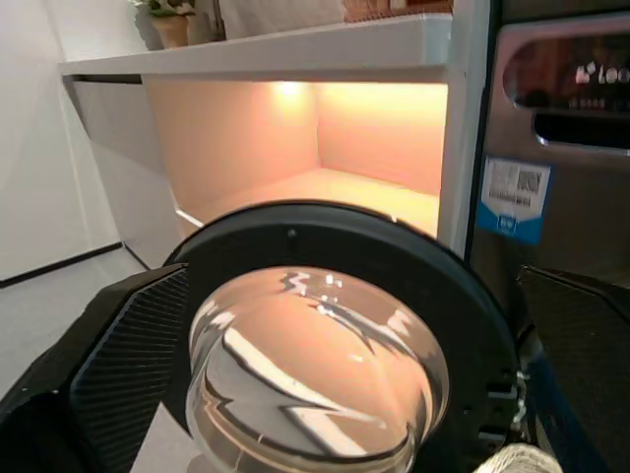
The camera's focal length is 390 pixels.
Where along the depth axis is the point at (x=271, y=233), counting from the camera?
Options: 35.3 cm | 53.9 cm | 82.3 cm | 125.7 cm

35.3 cm

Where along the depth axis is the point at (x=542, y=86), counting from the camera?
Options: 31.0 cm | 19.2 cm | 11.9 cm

31.0 cm

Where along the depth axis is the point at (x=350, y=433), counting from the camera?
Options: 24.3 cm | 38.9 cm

38.9 cm

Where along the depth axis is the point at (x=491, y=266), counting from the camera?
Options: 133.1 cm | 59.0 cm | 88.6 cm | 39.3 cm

39.3 cm

